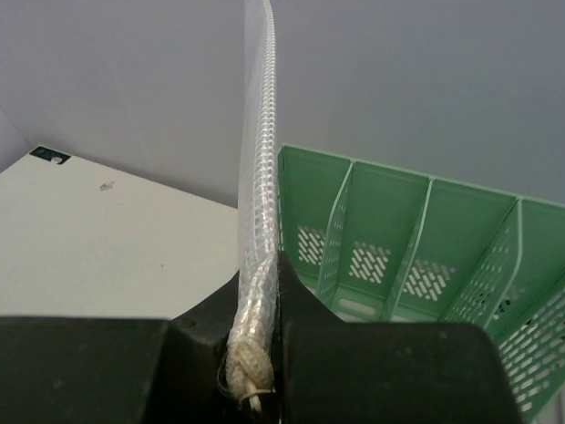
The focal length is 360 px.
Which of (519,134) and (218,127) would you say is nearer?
(519,134)

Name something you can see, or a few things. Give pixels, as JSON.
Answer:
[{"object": "rack", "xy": [421, 242]}, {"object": "pouch", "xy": [259, 178]}]

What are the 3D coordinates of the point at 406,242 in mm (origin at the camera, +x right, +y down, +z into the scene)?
(150, 36, 429)

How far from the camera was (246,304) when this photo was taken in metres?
0.089

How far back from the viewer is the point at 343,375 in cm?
3.0

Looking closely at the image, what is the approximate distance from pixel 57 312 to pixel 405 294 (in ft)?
1.801

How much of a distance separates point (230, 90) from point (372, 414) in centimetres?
53.8

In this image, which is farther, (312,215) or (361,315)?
(361,315)

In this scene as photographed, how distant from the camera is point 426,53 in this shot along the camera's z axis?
37.7 cm

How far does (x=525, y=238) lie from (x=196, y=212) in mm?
543

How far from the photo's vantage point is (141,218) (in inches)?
27.64

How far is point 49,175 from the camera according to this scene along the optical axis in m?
0.802

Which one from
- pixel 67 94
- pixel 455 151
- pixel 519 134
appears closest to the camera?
pixel 519 134

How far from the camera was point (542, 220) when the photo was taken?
34.1 cm

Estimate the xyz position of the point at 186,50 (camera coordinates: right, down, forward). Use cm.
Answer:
(-13.5, -22.7, 50.5)

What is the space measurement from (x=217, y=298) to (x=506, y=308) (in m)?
0.451

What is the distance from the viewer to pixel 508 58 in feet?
1.147

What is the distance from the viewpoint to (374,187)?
1.263 feet
